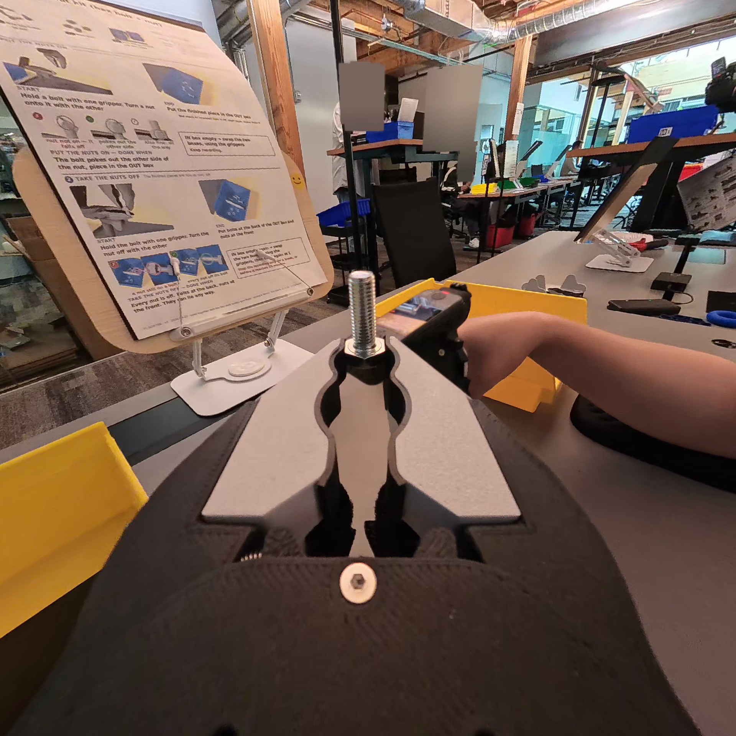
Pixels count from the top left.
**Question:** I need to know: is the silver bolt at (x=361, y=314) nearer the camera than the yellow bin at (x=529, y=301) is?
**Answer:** yes

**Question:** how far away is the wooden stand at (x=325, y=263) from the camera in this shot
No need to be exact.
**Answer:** The depth is 53 cm.

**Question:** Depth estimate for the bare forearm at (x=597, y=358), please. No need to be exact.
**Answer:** Maybe 30 cm.

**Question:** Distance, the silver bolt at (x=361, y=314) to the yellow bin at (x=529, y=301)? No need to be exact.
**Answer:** My estimate is 52 cm.

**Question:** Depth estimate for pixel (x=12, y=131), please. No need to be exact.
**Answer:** About 373 cm from the camera.

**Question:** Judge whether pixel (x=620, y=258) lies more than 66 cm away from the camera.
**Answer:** yes

